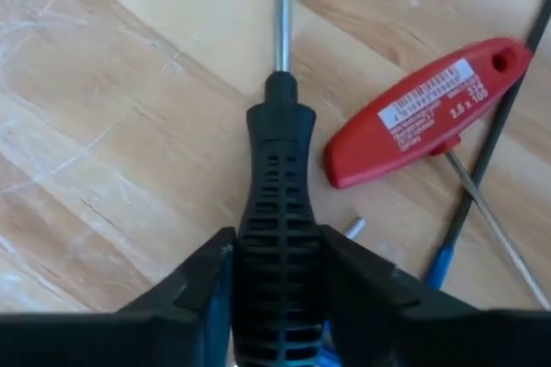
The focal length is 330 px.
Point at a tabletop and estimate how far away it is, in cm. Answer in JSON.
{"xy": [43, 154], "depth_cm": 11.8}
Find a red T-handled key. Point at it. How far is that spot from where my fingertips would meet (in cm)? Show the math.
Where the fingertips would meet: pixel (279, 239), depth ~ 10.9 cm
Red T-handled key: pixel (417, 113), depth ~ 10.6 cm
Forward = object depth - fingertip depth = 10.6 - 10.9 = -0.3 cm
Right of the fingertips ~ 4.4 cm
Down from the fingertips ~ -4.1 cm
Distance = sqrt(forward**2 + right**2 + down**2) = sqrt((-0.3)**2 + 4.4**2 + (-4.1)**2) = 6.0 cm
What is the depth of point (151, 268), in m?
0.117
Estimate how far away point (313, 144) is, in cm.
12.0
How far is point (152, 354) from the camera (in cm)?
3.6
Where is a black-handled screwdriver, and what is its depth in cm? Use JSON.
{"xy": [278, 195], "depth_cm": 9.7}
